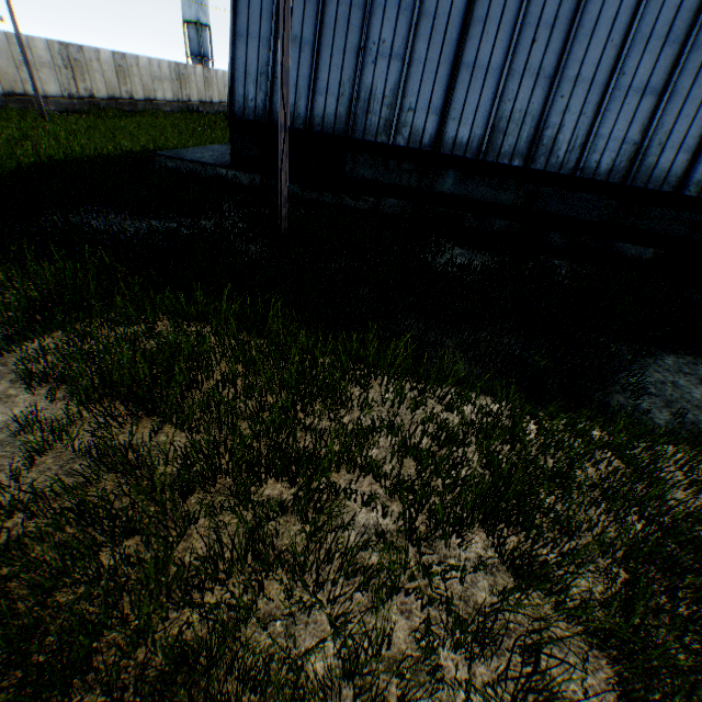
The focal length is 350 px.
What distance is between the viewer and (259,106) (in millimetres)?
11922

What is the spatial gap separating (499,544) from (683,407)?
4.73m

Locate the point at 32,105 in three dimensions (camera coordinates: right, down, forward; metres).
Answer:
(-19.16, -14.74, 21.11)

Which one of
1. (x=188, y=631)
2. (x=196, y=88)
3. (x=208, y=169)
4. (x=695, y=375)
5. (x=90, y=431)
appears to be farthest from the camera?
(x=196, y=88)

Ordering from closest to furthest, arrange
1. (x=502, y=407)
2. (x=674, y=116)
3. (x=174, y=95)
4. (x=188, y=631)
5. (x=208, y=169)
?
(x=188, y=631) → (x=502, y=407) → (x=674, y=116) → (x=208, y=169) → (x=174, y=95)

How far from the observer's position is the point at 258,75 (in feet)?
38.1

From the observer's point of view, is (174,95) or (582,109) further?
(174,95)

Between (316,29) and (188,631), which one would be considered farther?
(316,29)

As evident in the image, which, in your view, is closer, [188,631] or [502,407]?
[188,631]

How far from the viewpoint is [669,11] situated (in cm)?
911

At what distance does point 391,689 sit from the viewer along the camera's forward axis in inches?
97.6

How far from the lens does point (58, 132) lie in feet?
49.0

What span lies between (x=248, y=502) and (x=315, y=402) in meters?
1.42

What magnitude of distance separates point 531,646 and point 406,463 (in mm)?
1842

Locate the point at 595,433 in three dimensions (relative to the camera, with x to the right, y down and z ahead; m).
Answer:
(3.37, 1.14, 4.85)

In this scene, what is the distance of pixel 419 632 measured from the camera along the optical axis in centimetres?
277

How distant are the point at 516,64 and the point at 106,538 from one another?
13.9m

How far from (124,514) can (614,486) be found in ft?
16.5

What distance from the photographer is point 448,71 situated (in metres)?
10.5

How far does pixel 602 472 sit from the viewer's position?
4.31 metres

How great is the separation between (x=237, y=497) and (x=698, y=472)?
566cm

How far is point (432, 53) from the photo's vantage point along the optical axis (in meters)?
10.4

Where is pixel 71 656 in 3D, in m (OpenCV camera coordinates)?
(-1.77, 1.94, 2.22)
